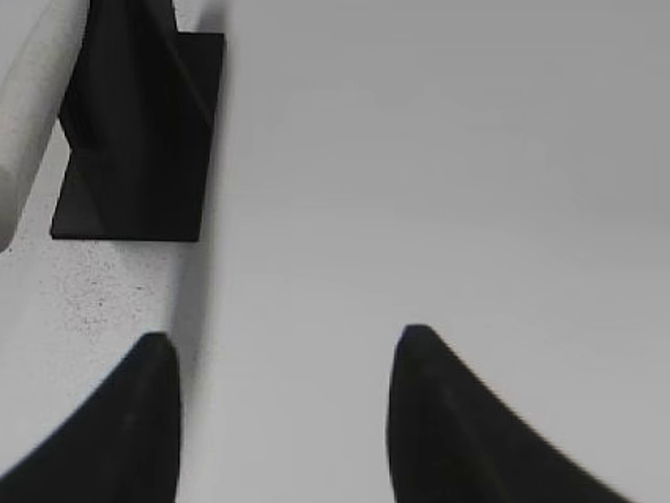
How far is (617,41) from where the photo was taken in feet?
1.58

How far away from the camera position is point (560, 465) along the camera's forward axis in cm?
8.4

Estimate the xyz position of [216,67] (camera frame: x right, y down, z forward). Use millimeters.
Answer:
(-72, -112, 465)

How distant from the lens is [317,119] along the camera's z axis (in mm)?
447

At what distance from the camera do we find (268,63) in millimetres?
471

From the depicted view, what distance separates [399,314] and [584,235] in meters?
0.11

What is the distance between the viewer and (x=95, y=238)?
15.75 inches

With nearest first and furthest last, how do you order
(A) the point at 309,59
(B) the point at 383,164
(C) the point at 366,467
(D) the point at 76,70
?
(D) the point at 76,70, (C) the point at 366,467, (B) the point at 383,164, (A) the point at 309,59

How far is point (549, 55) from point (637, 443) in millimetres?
238

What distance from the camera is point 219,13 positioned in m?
0.49

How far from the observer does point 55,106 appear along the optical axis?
0.27 metres

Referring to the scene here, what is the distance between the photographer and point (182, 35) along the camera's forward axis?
0.48 metres

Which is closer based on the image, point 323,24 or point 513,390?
point 513,390

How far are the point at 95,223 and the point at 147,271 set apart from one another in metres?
0.04

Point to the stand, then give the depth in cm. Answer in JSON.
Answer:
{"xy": [142, 119], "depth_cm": 38.9}

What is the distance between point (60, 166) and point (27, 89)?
17.4cm

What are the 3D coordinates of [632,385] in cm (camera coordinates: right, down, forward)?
(13.5, 6.1, 36.3)

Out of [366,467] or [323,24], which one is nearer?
[366,467]
